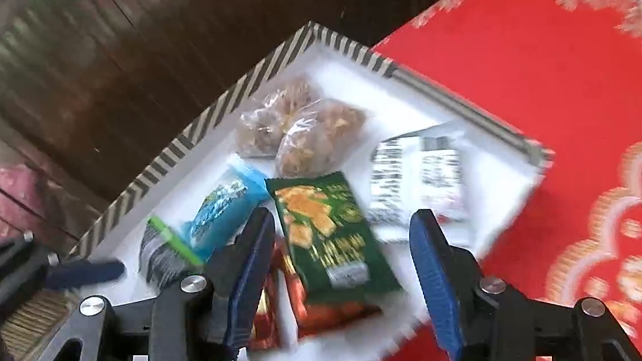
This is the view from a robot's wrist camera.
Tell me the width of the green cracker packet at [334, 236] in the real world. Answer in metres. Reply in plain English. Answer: Width-wise, the green cracker packet at [334, 236] comes in at 0.048 m.
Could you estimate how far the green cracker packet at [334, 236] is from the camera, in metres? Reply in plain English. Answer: The green cracker packet at [334, 236] is at a depth of 0.187 m.
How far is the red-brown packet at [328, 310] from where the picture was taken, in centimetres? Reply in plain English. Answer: The red-brown packet at [328, 310] lies at roughly 17.0 cm from the camera.
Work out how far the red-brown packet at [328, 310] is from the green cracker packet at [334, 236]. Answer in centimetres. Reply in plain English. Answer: The direct distance between the red-brown packet at [328, 310] and the green cracker packet at [334, 236] works out to 4.1 cm.
